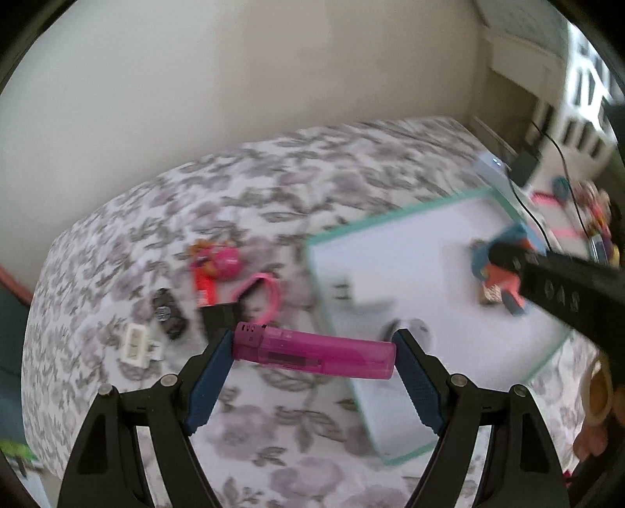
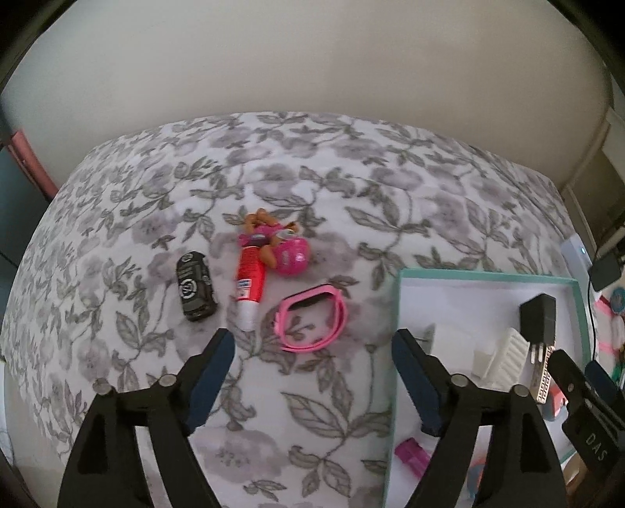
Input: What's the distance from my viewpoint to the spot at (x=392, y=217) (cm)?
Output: Around 24.2 centimetres.
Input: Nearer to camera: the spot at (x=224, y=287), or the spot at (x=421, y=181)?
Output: The spot at (x=224, y=287) sits closer.
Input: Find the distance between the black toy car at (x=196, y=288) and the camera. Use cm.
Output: 19.0 centimetres from the camera.
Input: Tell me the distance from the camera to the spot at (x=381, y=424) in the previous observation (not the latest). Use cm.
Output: Maybe 17.2 centimetres.
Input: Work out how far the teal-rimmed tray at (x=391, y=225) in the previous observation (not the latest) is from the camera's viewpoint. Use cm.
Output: 26.4 centimetres, roughly.
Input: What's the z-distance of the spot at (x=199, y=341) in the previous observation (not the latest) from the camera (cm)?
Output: 23.4 centimetres.
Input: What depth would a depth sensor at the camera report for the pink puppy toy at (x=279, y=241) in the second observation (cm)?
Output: Approximately 20.1 centimetres.
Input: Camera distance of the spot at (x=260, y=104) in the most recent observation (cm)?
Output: It's 39.2 centimetres away.
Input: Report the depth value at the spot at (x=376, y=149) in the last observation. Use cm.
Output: About 30.2 centimetres.
